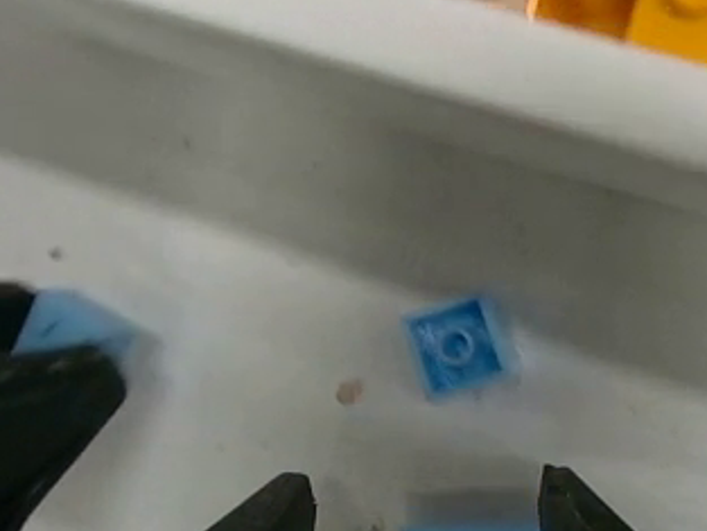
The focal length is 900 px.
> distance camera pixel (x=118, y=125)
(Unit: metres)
0.189
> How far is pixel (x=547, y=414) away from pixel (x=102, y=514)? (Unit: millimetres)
95
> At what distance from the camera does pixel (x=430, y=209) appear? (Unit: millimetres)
165
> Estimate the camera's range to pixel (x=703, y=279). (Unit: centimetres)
14.7
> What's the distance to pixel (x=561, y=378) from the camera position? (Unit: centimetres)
15.4
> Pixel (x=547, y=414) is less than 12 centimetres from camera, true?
nope
